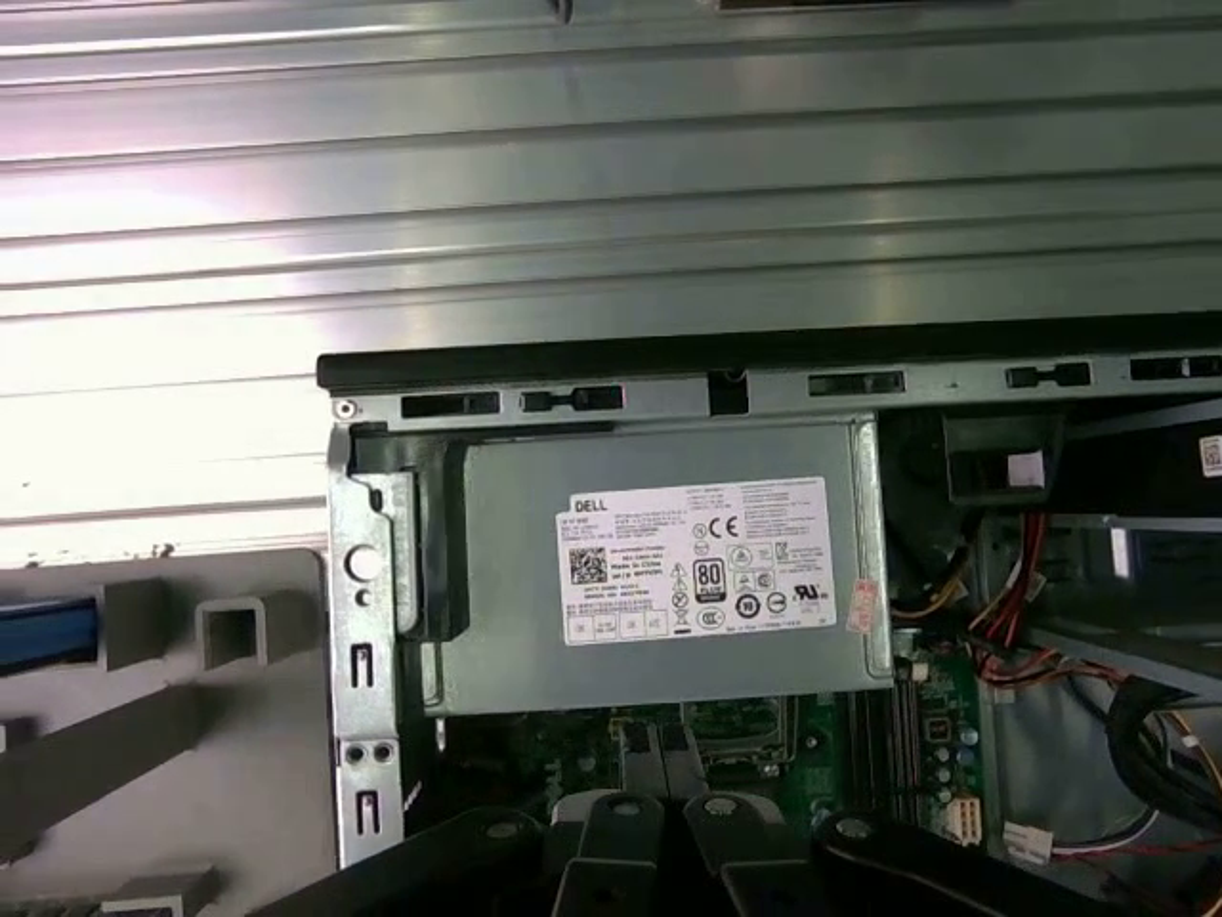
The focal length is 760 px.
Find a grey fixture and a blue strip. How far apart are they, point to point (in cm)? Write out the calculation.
Grey fixture: pixel (212, 688), depth: about 36.0 cm
Blue strip: pixel (41, 627), depth: about 29.3 cm
Gap in the image plane: about 5.4 cm
Depth gap = 36.0 - 29.3 = 6.7 cm
Total distance = sqrt(gap in the image plane^2 + depth gap^2) = sqrt(5.4^2 + 6.7^2) = 8.6 cm
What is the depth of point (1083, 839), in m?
0.363
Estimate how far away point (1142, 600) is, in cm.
35.7
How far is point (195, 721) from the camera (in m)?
0.358
